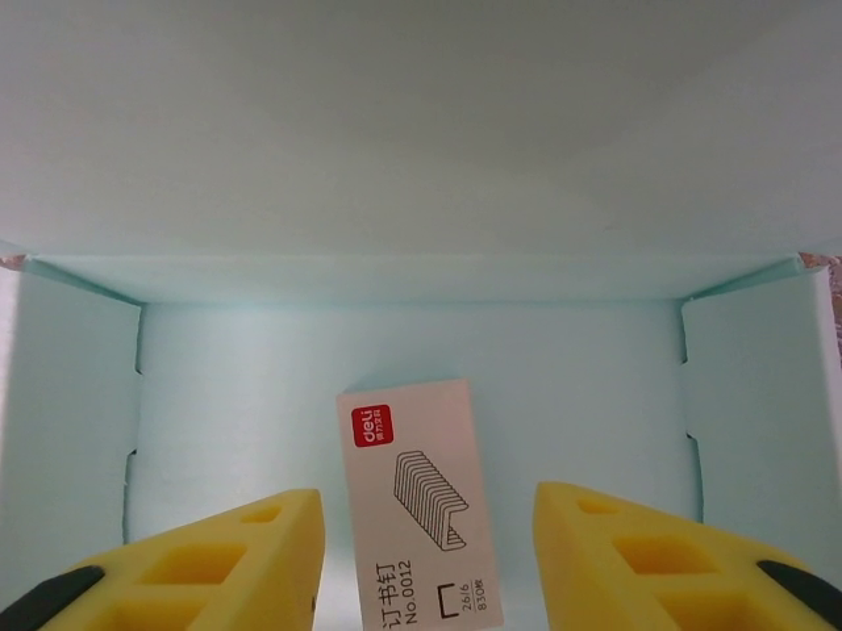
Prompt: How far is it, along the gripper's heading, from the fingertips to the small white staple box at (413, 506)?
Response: Approx. 1.4 cm.

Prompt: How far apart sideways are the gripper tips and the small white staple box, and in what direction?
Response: Left 0.3 cm.

